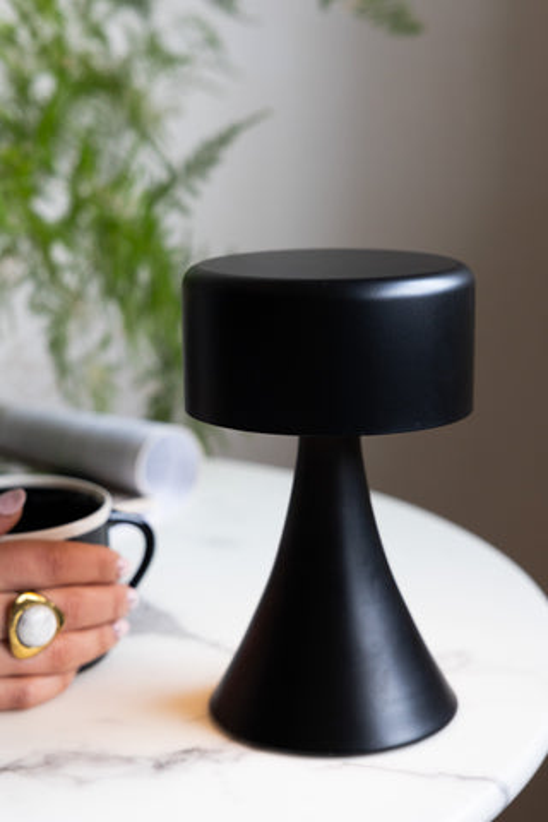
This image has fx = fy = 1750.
please estimate depth for the black table lamp
Looks like 725 mm.
I'd like the distance from the camera to the conical lamp base.
Roughly 721 mm from the viewpoint.
What's the camera depth reading for the gold ring?
I'd estimate 774 mm.
Quick one: depth of the lamp shade top at (327, 341)?
It's 666 mm away.
Give the depth of the mug handle relative to the camera.
Roughly 842 mm from the viewpoint.
what is distance of the surface at (2, 699) to the camera
The camera is 771 mm from the surface at (2, 699).
